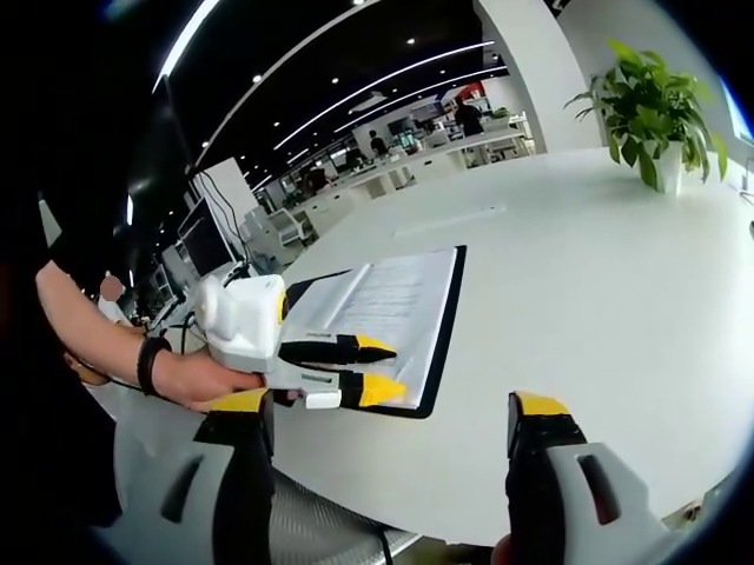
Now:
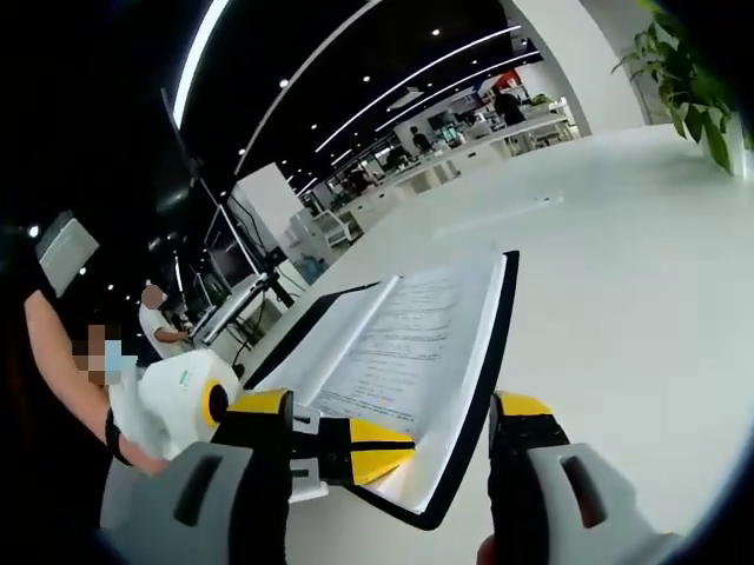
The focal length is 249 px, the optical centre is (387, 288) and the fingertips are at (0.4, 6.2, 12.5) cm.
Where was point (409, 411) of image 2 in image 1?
[392, 348]
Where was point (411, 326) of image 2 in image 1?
[387, 296]
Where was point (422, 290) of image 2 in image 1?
[393, 271]
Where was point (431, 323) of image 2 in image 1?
[403, 293]
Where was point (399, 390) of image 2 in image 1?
[383, 335]
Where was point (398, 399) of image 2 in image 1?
[383, 341]
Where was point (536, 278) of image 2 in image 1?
[482, 271]
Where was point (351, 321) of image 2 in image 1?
[332, 297]
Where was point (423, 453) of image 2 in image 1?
[408, 372]
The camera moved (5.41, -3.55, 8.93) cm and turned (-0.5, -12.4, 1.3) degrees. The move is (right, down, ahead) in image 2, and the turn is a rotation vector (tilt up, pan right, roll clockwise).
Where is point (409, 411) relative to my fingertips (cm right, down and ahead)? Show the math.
In image 1: (392, 348)
Lens distortion: too large to triangulate
Depth ~ 18.6 cm
Right of the camera ~ 1.8 cm
Down from the camera ~ 10.0 cm
Offset = (right, down, depth) - fingertips = (1.8, 10.0, 18.6) - (0.4, 6.2, 12.5) = (1.4, 3.8, 6.1) cm
Between the fingers? no
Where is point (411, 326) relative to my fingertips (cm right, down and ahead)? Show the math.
In image 1: (387, 296)
Lens distortion: small
Corrected for the turn = (387, 296) rotated by (0.5, 12.4, -1.3) degrees = (442, 293)
Disparity in y = 293 - 326 = -33 px
Pixels from centre = 293 - 288 = 5 px
Depth = (focal length * move down - pixels from centre * move ahead) / disparity = (249 * (-3.55) - 5 * 8.93) / (-33) = (-883.95 - 44.65) / (-33) = -928.6 / (-33) = 28.1 cm
Right of the camera = (x - centre x) * depth / focal length = (411 - 387) * 28.1 / 249 = 2.7 cm
Down from the camera = (y - centre y) * depth / focal length = (326 - 288) * 28.1 / 249 = 4.3 cm
Offset = (right, down, depth) - fingertips = (2.7, 4.3, 28.1) - (0.4, 6.2, 12.5) = (2.3, -1.9, 15.6) cm
Between the fingers? no
